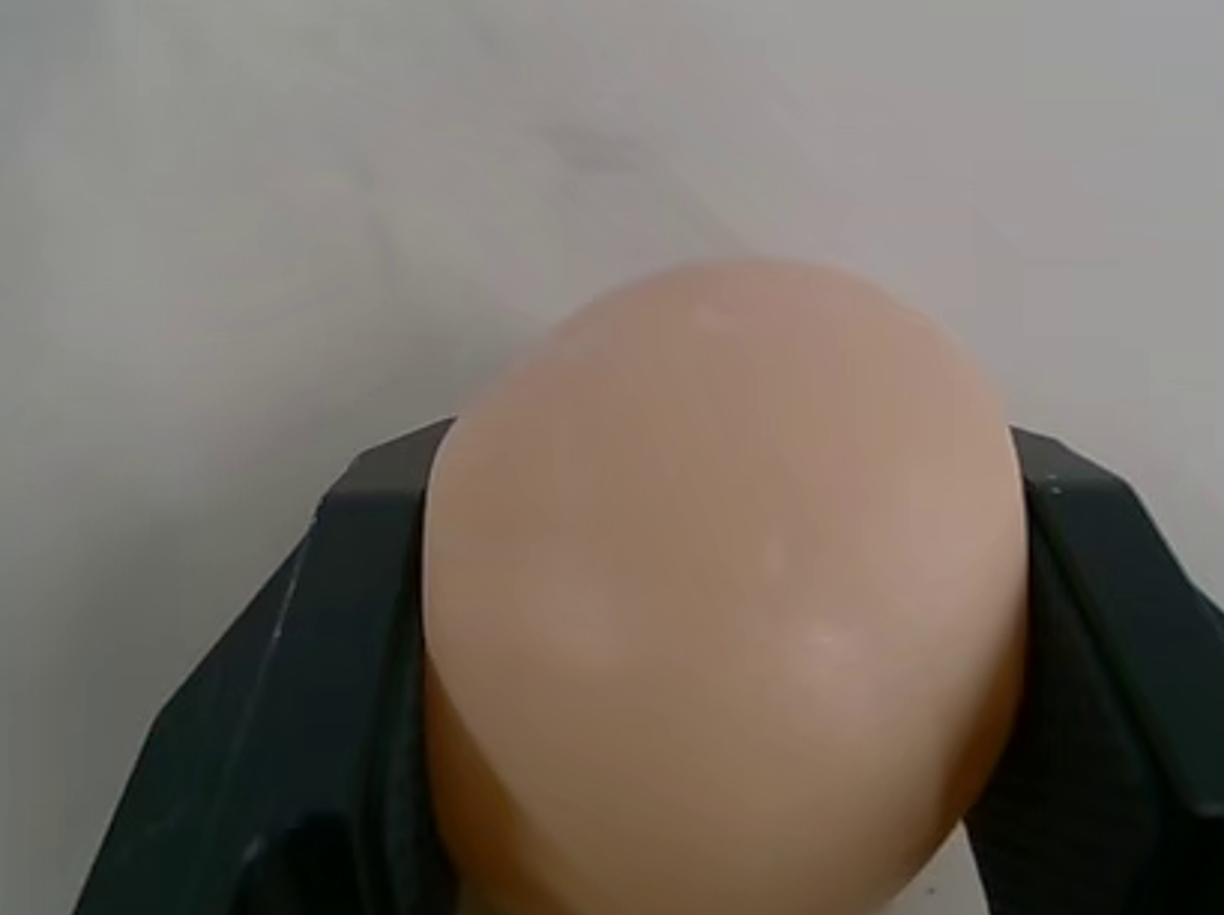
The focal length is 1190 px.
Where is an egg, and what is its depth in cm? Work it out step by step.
Position in the image: (722, 545)
Edges: (423, 618), (1021, 618)
Size in the image = 1021 − 423 = 598 px
Physical size ≈ 3.5 cm
Depth = focal length × physical size / size in the image = 1190 × 3.5 / 598 = 7.0 cm
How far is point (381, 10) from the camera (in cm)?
16.6
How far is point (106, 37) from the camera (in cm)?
15.5
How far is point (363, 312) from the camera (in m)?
0.13
